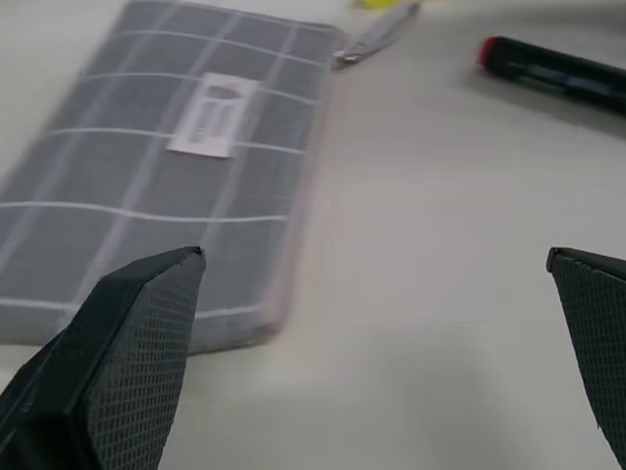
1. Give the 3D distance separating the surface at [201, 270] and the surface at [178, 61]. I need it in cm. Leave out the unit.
17.7
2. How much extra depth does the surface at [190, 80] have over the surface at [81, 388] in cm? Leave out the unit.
18.1
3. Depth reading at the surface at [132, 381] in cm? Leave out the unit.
6.9
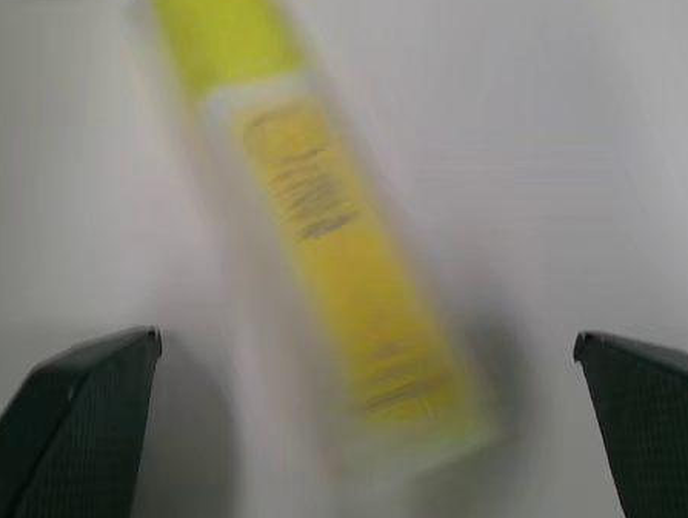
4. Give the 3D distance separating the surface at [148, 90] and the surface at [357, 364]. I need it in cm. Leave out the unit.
7.5
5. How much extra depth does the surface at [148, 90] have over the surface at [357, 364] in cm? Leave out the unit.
2.4
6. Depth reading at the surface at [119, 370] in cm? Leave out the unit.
8.0
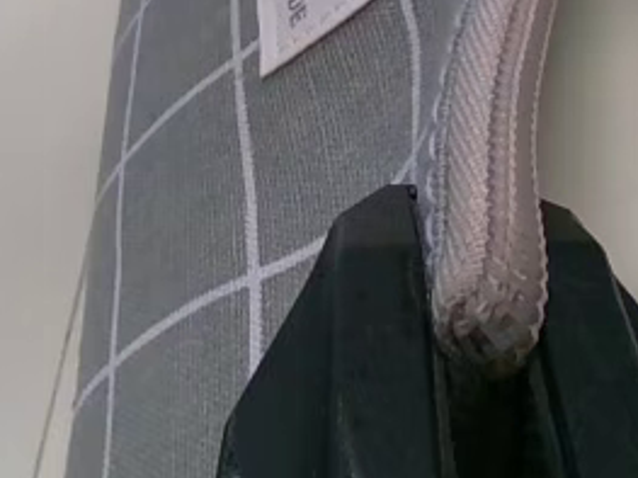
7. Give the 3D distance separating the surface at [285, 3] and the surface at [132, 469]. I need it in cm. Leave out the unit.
7.0
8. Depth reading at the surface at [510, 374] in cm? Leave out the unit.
6.9
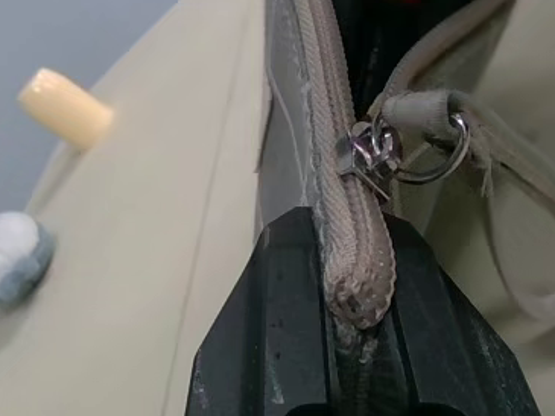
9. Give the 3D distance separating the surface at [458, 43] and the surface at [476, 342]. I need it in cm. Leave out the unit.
6.3
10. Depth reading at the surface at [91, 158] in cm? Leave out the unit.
60.2
